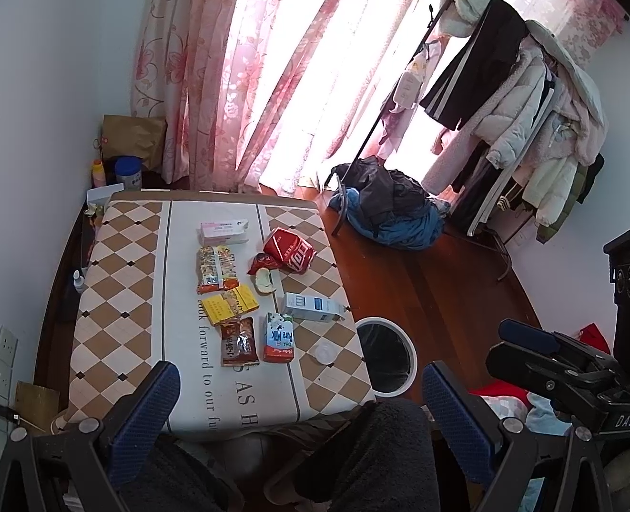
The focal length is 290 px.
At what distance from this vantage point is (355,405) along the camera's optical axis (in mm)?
494

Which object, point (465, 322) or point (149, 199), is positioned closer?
point (149, 199)

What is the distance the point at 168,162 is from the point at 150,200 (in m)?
0.689

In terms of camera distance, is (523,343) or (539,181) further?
(539,181)

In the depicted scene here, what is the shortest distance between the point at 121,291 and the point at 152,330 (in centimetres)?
10.7

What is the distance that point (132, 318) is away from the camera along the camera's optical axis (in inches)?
17.46

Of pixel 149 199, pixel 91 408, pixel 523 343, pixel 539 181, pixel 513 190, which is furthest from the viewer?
pixel 513 190

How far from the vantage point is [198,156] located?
1051 mm

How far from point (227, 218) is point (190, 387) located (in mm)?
406

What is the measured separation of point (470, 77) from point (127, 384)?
1.475 m

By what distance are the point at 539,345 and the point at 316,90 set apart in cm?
119.2

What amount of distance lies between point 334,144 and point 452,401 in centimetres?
144.0

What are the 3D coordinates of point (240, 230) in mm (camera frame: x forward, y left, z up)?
(626, 162, 56)

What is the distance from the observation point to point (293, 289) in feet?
2.019

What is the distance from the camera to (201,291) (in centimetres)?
52.9

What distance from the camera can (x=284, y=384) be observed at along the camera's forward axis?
0.475 meters

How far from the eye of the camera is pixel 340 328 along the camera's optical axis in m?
0.593

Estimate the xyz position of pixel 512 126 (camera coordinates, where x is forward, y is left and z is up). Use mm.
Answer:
(924, -817, 548)

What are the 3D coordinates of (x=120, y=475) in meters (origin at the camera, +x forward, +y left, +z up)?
(0.054, 0.057, -0.064)

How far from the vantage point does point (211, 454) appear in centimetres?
64.6

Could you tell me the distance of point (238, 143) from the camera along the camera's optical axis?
45.62 inches

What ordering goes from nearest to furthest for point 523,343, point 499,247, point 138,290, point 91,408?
point 523,343 < point 91,408 < point 138,290 < point 499,247

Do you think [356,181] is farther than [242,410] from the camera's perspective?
Yes
